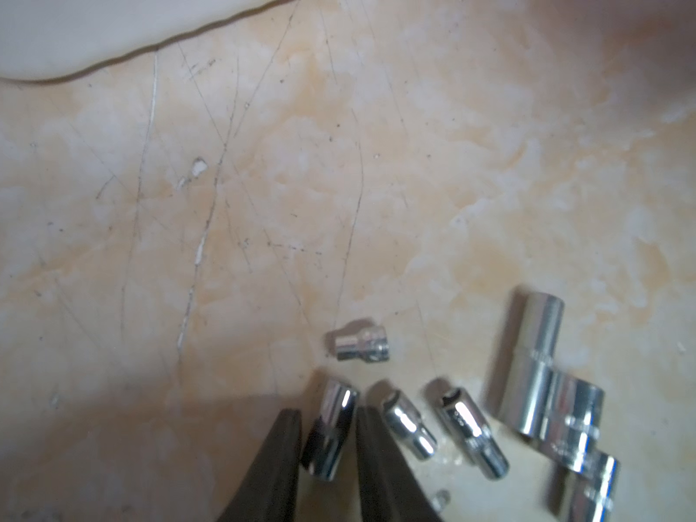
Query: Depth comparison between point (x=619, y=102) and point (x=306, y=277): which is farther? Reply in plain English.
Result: I think point (x=619, y=102).
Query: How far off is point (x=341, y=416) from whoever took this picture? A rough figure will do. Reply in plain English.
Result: Around 9cm.
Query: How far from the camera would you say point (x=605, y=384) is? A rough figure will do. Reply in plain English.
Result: Roughly 12cm.
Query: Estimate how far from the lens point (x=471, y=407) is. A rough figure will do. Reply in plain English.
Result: Estimated at 10cm.
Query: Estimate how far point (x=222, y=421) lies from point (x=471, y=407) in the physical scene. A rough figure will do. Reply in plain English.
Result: roughly 8cm
